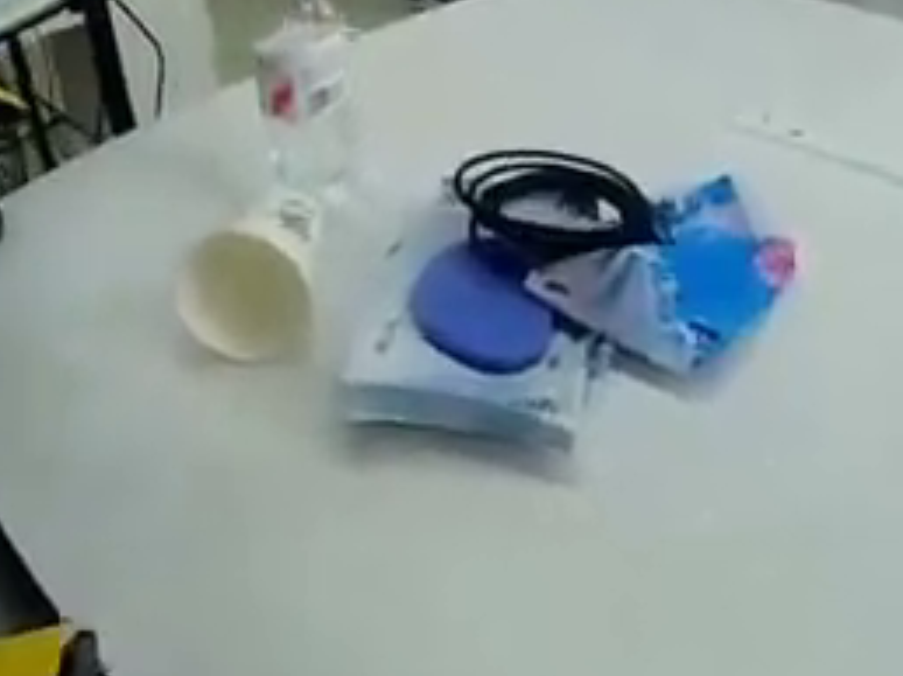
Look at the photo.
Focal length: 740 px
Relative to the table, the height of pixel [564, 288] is one inch.
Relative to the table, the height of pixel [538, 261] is one inch.
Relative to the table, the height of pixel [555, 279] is one inch.
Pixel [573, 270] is one inch above the table.
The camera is nine inches above the table.
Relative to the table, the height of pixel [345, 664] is zero inches.
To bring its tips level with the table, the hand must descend four inches.
